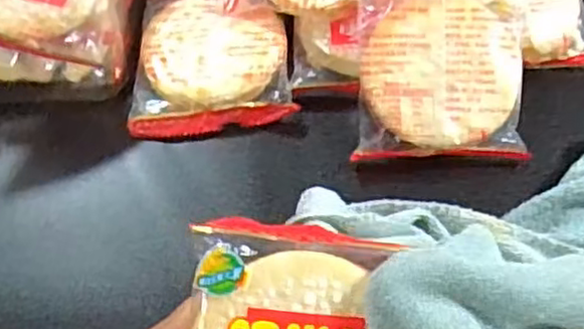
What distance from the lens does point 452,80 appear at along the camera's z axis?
1.137 feet

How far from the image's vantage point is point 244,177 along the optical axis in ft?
1.210

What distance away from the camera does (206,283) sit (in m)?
0.239

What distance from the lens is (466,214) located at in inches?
12.36

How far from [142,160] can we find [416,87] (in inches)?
5.80

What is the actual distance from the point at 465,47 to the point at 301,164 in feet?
0.341

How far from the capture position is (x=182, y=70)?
37.1cm

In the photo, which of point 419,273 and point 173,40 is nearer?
point 419,273

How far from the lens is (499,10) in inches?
14.13

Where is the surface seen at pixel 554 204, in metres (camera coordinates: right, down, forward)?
(0.120, 0.018, 0.318)

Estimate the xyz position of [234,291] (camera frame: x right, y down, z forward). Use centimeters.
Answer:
(-1.9, 4.3, 23.9)

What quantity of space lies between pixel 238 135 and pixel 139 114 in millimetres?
53

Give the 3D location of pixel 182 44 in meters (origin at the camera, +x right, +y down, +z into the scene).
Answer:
(-0.060, -0.065, 0.378)

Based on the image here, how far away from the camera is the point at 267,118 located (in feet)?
1.209

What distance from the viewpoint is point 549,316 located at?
0.238 metres

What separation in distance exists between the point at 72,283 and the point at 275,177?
0.114m

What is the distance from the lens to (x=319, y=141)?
369 mm

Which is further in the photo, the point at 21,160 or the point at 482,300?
the point at 21,160

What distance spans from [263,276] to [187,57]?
17.3 cm

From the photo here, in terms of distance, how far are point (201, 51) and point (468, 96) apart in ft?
0.471

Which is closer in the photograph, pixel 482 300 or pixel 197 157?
pixel 482 300
